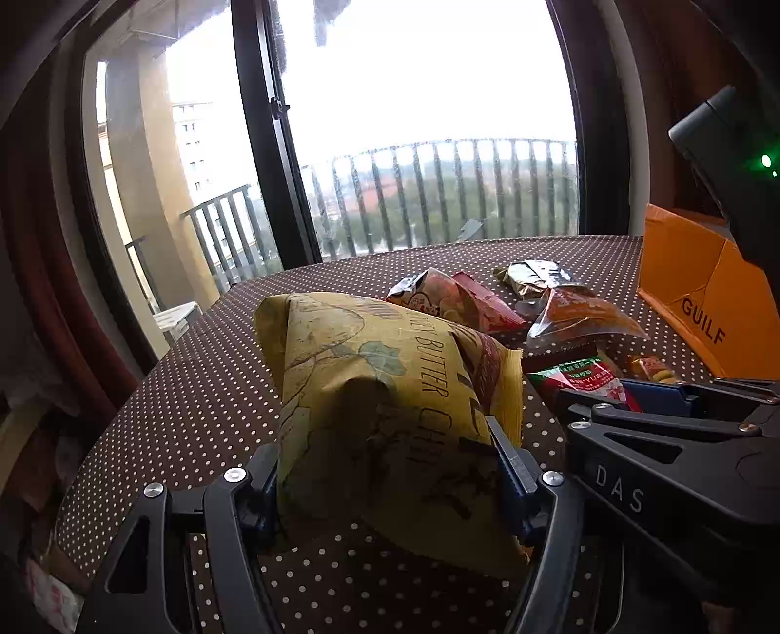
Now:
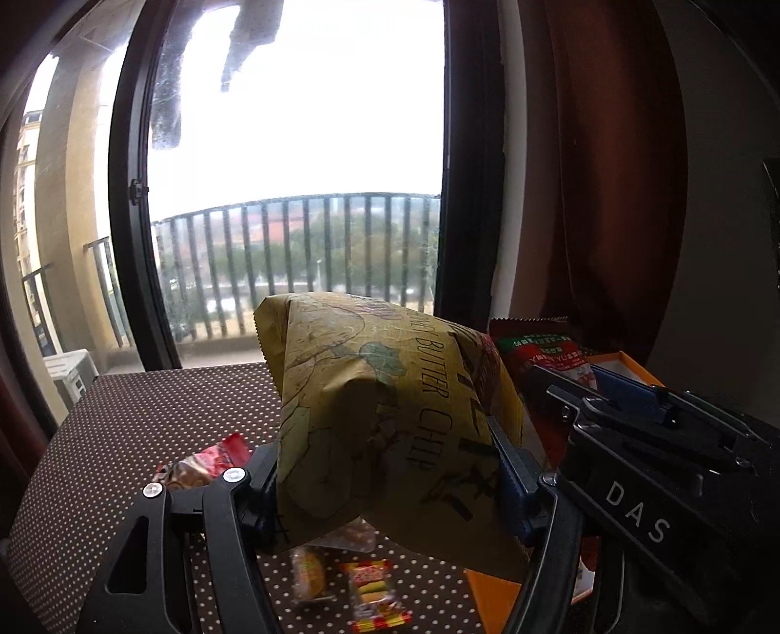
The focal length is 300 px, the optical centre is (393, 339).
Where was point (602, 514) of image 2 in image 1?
on the gripper
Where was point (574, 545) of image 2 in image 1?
on the gripper
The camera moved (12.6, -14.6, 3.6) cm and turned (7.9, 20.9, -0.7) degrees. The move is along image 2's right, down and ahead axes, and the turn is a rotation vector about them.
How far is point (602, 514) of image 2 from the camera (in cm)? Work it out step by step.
Same point in image 1: it moves with the camera, so can't triangulate
Depth ~ 4.6 cm
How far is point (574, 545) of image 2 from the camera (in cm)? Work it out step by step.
Same point in image 1: it moves with the camera, so can't triangulate
Depth ~ 4.6 cm
